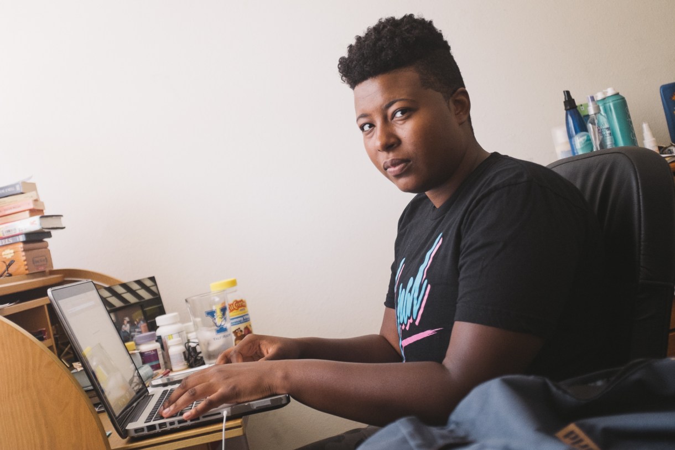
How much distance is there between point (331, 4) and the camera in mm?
2029

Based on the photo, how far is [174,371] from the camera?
5.08 ft

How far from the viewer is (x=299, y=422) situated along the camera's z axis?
6.56 feet

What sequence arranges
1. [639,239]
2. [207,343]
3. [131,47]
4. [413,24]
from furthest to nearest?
1. [131,47]
2. [207,343]
3. [413,24]
4. [639,239]

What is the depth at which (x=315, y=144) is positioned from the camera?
2.03m

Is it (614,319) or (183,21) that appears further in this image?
(183,21)

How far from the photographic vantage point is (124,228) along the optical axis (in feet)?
6.50

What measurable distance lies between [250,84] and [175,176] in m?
0.40

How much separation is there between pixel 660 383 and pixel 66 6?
2.06 m

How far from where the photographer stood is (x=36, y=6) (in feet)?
6.45

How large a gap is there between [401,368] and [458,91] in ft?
1.62

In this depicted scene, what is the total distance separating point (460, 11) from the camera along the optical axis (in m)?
2.07

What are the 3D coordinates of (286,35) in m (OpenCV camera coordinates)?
(-0.17, -0.64, 2.02)

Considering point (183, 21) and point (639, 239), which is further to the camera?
point (183, 21)

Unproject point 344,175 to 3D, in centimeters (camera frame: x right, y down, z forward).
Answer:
(2, -17, 204)

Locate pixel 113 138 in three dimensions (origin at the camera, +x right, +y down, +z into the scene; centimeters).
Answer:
(-74, -29, 198)

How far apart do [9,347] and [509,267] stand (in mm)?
820

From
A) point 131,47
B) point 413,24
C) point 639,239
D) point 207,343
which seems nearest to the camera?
point 639,239

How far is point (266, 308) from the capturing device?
2.01 meters

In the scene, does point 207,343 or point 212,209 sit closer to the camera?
point 207,343

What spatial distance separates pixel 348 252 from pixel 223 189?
47 centimetres

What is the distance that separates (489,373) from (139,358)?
3.51 feet

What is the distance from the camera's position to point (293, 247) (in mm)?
2023
